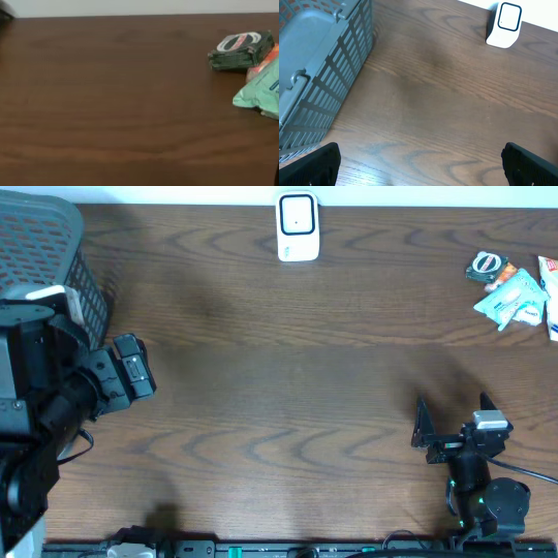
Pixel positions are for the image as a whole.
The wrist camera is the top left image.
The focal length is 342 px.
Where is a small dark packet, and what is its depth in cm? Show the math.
Pixel: (241, 49)
Opposite edges: (208, 58), (274, 45)
Size in the image = √((274 − 208)² + (58 − 45)²) = 67 px
Physical size ≈ 8.0 cm
Distance from the camera = focal length × physical size / size in the image = 342 × 8.0 / 67 = 40.8 cm
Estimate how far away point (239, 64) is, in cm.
42.2
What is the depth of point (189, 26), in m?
0.56
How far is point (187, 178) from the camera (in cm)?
30.2
